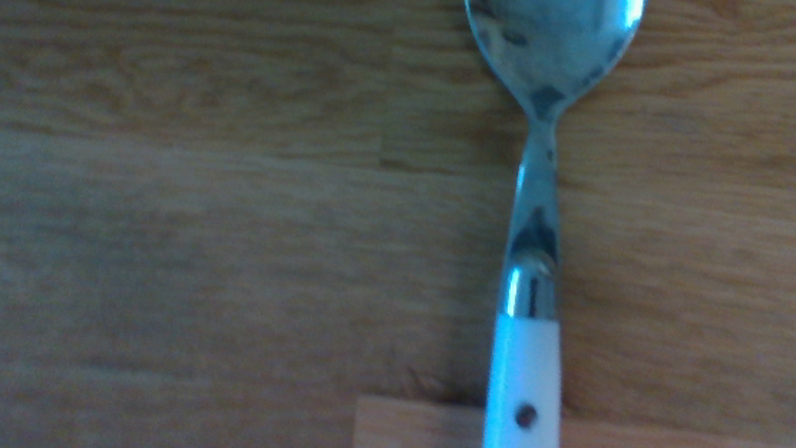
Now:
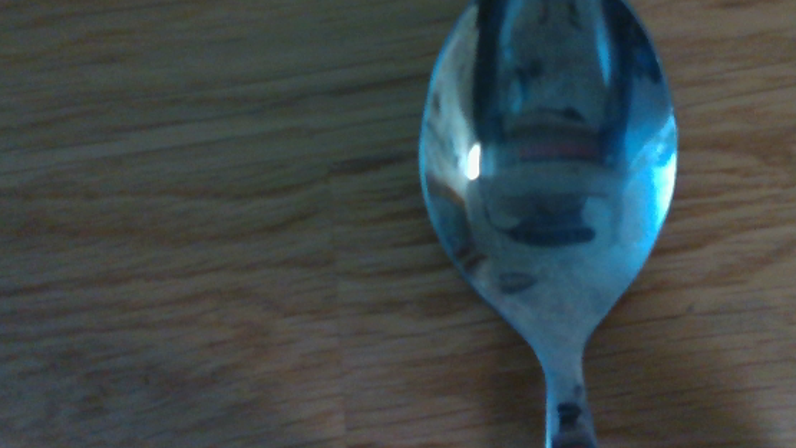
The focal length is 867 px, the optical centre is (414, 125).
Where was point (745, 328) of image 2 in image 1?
[680, 127]
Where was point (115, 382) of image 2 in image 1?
[228, 86]
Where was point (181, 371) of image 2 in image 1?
[274, 87]
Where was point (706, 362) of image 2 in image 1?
[647, 146]
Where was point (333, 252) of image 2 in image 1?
[393, 25]
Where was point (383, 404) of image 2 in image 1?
[411, 134]
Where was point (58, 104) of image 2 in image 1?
out of view
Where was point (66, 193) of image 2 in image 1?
out of view
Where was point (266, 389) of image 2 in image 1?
[331, 110]
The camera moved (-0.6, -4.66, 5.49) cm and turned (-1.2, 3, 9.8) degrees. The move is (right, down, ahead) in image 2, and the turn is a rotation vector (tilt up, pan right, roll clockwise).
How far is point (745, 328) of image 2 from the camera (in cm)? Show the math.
Same point in image 1: (680, 127)
Lens distortion: small
With the camera's turn undone = (680, 127) rotated by (1.2, -3, -9.8) degrees = (626, 68)
Disparity in y = 68 - 328 = -260 px
Pixels from centre = 68 - 125 = -57 px
Depth = (focal length · move down - pixels from centre · move ahead) / disparity = (867 · (-4.66) - (-57) · 5.49) / (-260) = (-4040.22 - (-312.93)) / (-260) = -3727.29 / (-260) = 14.3 cm
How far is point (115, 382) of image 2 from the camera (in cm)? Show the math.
Same point in image 1: (228, 86)
Lens distortion: small
With the camera's turn undone = (228, 86) rotated by (1.2, -3, -9.8) degrees = (174, 104)
Disparity in y = 104 - 382 = -278 px
Pixels from centre = 104 - 125 = -21 px
Depth = (focal length · move down - pixels from centre · move ahead) / disparity = (867 · (-4.66) - (-21) · 5.49) / (-278) = (-4040.22 - (-115.29)) / (-278) = -3924.93 / (-278) = 14.1 cm
